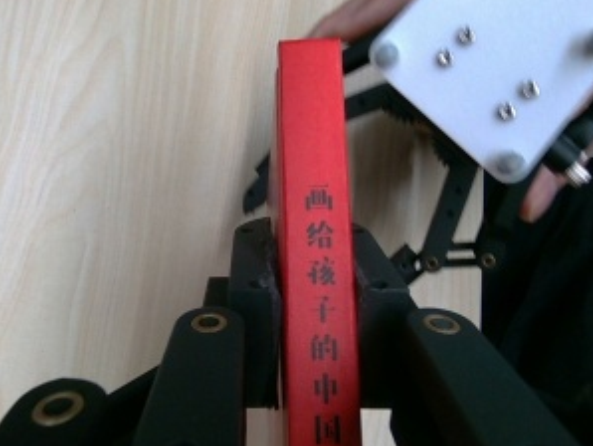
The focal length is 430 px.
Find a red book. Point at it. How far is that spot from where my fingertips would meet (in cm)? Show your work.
Where the fingertips would meet: at (297, 253), depth ≈ 11.4 cm
Red book: at (311, 210), depth ≈ 7.9 cm
Forward = object depth − fingertip depth = 7.9 − 11.4 = -3.5 cm
Right of the fingertips ≈ 0.0 cm
Down from the fingertips ≈ -1.0 cm
Straight-line distance = √(forward² + right² + down²) = √((-3.5)² + 0.0² + (-1.0)²) = 3.6 cm
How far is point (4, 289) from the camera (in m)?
0.23
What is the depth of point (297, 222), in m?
0.08
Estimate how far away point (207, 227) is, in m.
0.25
